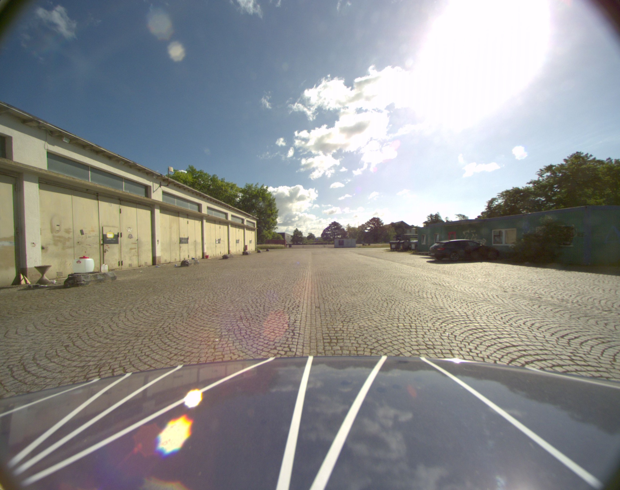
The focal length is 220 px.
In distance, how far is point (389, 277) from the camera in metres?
9.68

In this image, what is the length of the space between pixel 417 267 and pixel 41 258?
1717 centimetres

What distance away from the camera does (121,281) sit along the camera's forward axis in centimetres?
871

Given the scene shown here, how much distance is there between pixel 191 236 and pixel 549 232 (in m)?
23.3

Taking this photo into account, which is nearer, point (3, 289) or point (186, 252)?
point (3, 289)

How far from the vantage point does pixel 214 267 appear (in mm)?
13441

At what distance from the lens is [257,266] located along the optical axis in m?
14.1

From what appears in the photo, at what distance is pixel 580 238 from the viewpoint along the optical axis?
11135mm

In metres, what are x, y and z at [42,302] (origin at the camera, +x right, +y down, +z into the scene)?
(-7.07, 1.43, 5.73)

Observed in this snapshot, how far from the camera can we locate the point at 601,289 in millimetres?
6837

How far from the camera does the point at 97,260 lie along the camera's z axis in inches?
387

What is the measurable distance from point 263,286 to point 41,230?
817 centimetres

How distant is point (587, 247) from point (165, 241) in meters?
23.7

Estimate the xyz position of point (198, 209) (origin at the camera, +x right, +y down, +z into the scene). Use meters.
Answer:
(-9.77, -3.24, 18.92)

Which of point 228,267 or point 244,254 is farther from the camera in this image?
point 244,254

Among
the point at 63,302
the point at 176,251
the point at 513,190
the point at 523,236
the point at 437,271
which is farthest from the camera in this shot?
the point at 513,190

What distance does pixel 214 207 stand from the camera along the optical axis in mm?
21351

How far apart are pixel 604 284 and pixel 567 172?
3929 cm

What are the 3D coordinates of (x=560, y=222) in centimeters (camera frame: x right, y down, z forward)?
(1370, -135, 1196)

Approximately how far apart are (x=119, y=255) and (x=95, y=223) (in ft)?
6.25

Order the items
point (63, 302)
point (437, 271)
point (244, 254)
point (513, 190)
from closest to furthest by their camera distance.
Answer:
point (63, 302), point (437, 271), point (244, 254), point (513, 190)

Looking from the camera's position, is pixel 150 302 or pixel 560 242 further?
pixel 560 242

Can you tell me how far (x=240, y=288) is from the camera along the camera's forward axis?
7.67 metres
